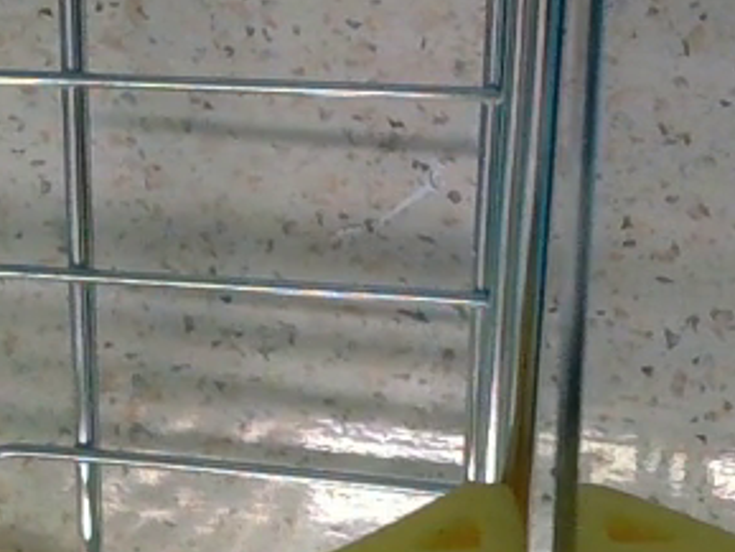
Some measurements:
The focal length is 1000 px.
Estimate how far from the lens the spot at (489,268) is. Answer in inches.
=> around 6.7 in
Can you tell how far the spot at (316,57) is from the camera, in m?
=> around 0.170 m
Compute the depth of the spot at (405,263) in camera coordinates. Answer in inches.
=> around 6.9 in
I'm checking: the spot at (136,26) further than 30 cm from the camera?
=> no
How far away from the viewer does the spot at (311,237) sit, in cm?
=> around 17.9 cm
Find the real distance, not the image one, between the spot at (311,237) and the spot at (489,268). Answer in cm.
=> around 3.2 cm
